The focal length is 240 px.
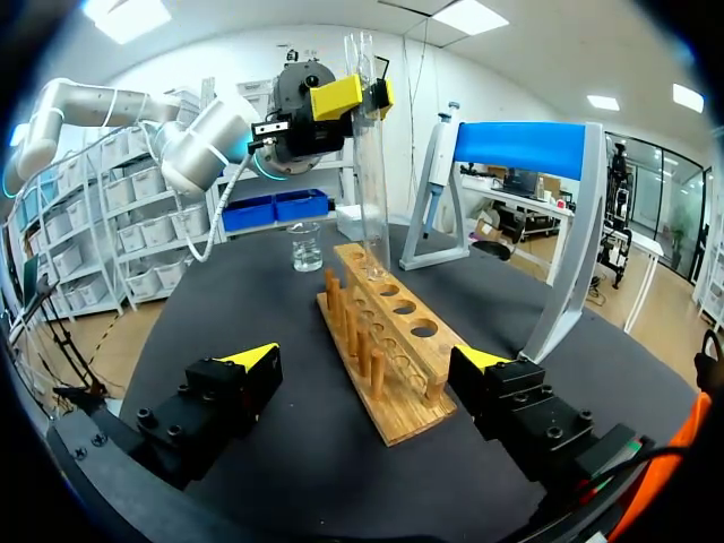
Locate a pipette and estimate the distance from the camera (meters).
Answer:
(440,170), 0.327 meters

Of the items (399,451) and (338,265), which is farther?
(338,265)

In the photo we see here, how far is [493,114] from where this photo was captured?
2.676 m

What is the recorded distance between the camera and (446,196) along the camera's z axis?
2620 mm

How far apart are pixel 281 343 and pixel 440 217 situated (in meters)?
2.846

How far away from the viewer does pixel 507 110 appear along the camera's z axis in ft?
8.935

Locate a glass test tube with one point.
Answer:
(371, 157)

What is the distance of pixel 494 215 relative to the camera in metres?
2.787

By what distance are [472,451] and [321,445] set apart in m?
0.125

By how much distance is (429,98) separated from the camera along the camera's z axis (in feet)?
7.530

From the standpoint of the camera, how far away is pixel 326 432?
0.545 feet

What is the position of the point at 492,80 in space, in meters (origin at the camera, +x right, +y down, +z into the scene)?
(1.918, -2.803, 2.440)

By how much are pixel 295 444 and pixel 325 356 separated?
0.112 metres

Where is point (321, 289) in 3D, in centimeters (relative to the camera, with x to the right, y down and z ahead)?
(-7.5, 4.1, 39.2)

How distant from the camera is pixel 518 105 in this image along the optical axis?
2.759 m

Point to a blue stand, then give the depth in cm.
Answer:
(522, 146), 22.0 cm

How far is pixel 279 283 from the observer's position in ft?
1.356

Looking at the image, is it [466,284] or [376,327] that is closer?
[376,327]

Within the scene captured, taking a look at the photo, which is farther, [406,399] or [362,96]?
[406,399]

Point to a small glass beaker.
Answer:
(306, 246)

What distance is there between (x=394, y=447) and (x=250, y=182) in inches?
93.66
